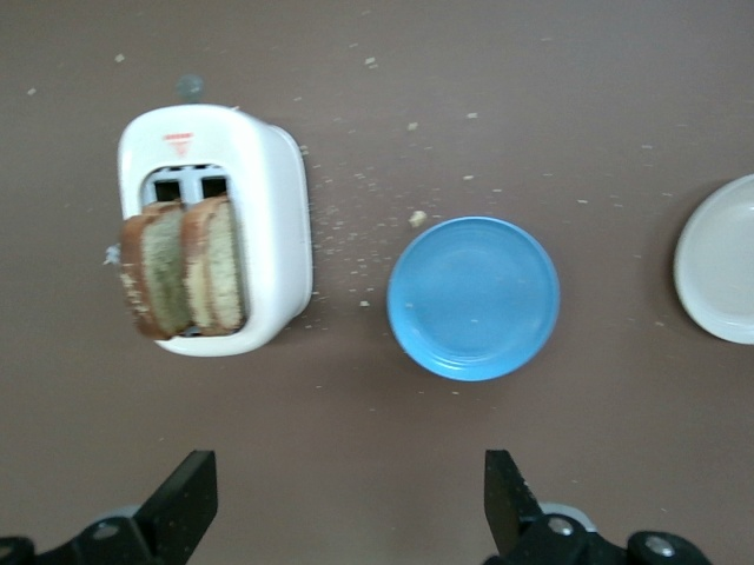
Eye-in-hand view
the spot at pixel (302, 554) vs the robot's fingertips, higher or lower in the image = lower
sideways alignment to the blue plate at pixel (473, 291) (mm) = right: 121
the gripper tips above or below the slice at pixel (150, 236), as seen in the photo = below
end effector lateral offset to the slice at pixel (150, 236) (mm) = left: 164
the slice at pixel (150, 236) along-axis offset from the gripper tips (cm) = 18.6
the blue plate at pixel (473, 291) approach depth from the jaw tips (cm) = 39.4
